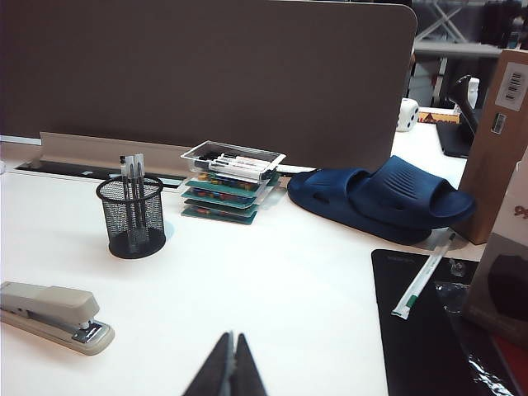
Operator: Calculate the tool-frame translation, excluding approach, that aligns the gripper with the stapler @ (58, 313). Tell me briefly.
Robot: It's 0.218 m to the left and 0.233 m down.
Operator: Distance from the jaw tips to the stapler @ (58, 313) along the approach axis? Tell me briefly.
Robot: 0.209 m or so.
